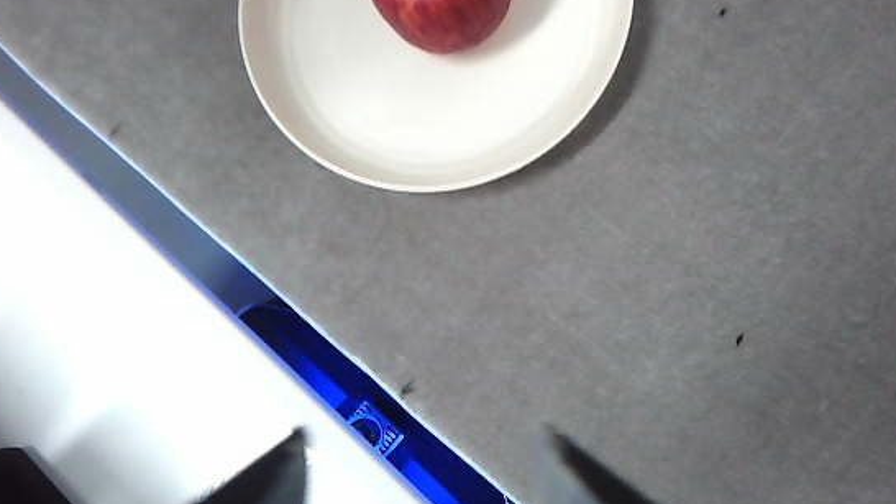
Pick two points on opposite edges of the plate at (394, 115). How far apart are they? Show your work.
Real size ~ 19.3 cm
Edges: (243, 50), (621, 50)
Size in pixels = 621 - 243 = 378 px
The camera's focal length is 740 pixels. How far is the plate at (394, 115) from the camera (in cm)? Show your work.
Distance from the camera = focal length * real size / size in pixels = 740 * 19.3 / 378 = 37.8 cm
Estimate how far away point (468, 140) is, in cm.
38.3
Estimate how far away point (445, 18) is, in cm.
34.2
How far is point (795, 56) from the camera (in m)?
0.367
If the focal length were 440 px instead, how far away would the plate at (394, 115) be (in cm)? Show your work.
Distance from the camera = focal length * real size / size in pixels = 440 * 19.3 / 378 = 22.5 cm
